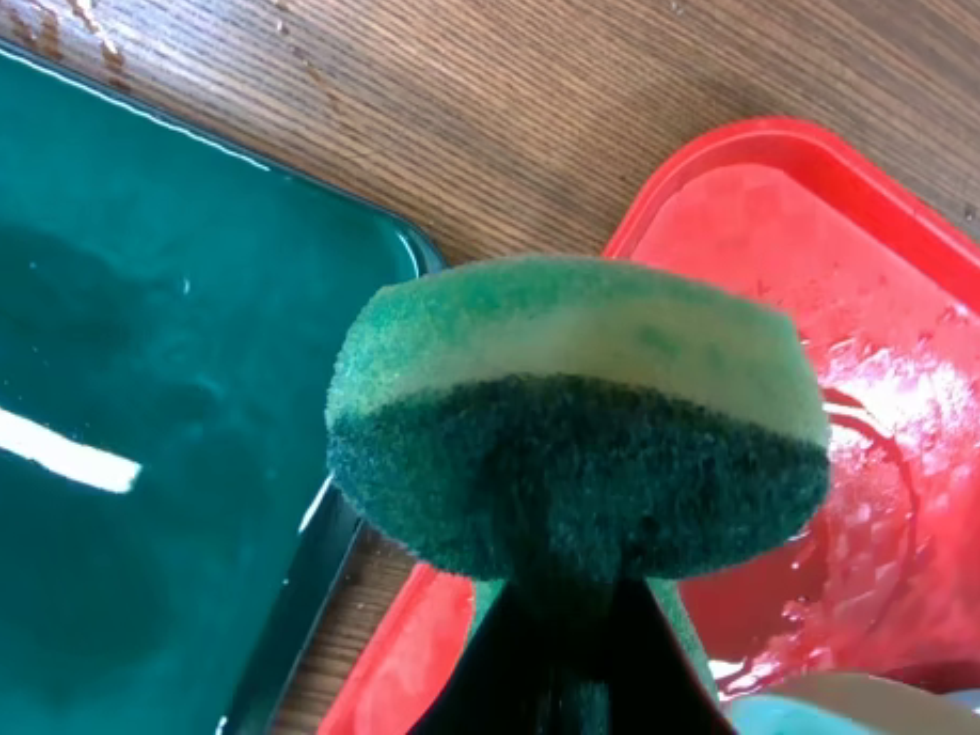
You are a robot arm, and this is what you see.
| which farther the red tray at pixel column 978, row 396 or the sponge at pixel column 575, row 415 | the red tray |
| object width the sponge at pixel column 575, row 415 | 5.4 cm |
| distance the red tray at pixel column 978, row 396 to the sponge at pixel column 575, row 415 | 26.2 cm |
